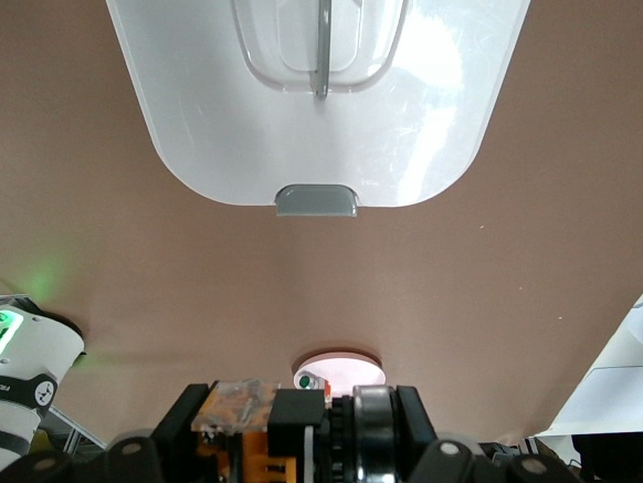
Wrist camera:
[INFO] true distance pixel (161, 224) to the switch at (260, 463): 19.3 in
[INFO] true distance pixel (488, 439) to pixel (396, 318): 26.7 in
[INFO] true distance pixel (251, 170) to pixel (196, 271): 14.1 in
[INFO] true distance pixel (597, 254) to pixel (107, 303): 29.8 in
[INFO] larger camera distance pixel (597, 254) or the switch at (260, 463): Pixel (597, 254)
